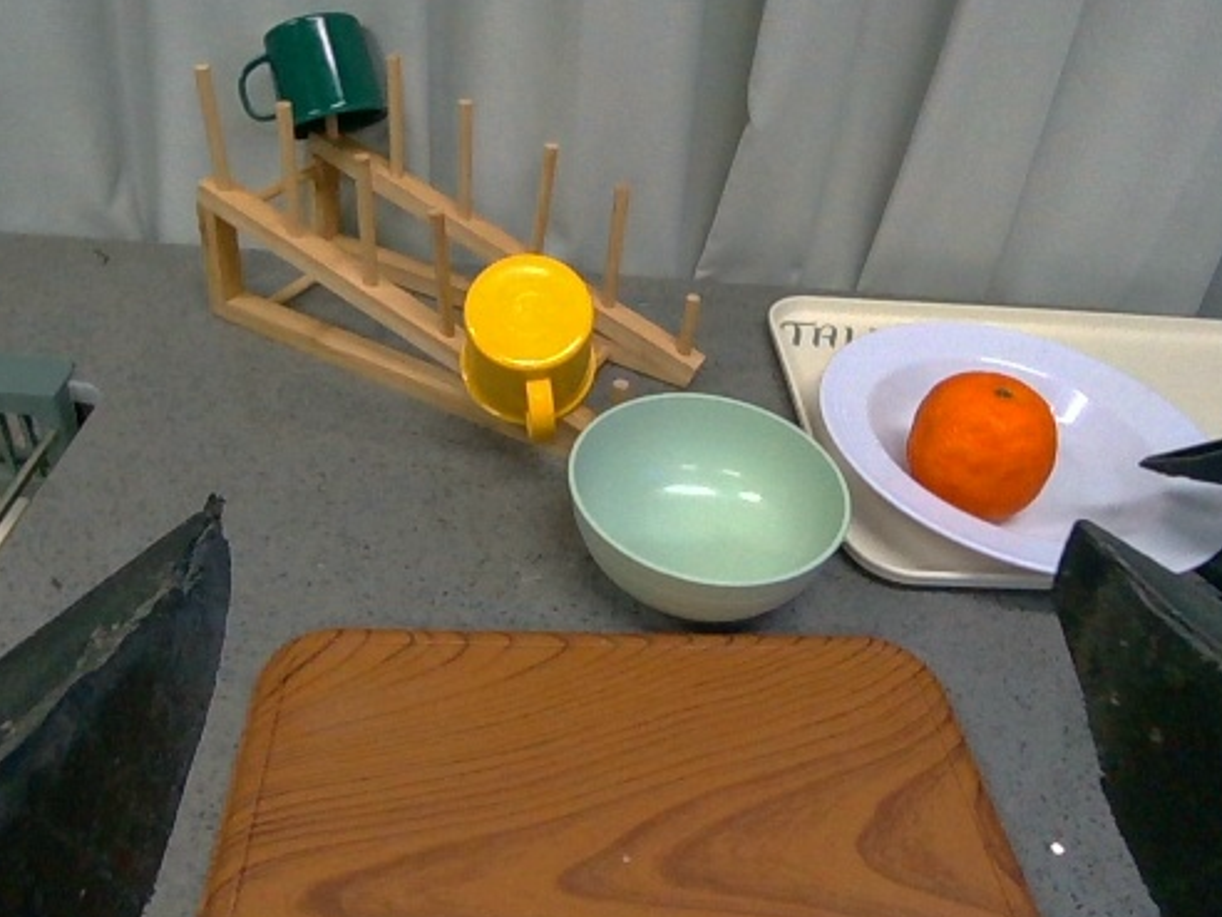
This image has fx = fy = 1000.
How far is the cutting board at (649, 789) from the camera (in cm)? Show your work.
True span ≈ 30.2 cm
Endpoints: (232, 789), (982, 789)
Span in the image = 982 - 232 = 750 px
Distance from the camera = focal length × true span / span in the image = 1000 × 30.2 / 750 = 40.3 cm
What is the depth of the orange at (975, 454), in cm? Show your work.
True span ≈ 7.4 cm
Endpoints: (947, 498), (1022, 384)
Span in the image = √((1022 - 947)² + (498 - 384)²) = 136 px
Distance from the camera = focal length × true span / span in the image = 1000 × 7.4 / 136 = 54.4 cm
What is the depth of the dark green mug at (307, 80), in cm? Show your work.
True span ≈ 7.3 cm
Endpoints: (292, 18), (319, 129)
Span in the image = √((319 - 292)² + (129 - 18)²) = 114 px
Distance from the camera = focal length × true span / span in the image = 1000 × 7.3 / 114 = 64.0 cm
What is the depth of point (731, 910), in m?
0.356
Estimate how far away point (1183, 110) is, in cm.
67.9
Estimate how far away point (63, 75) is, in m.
0.700
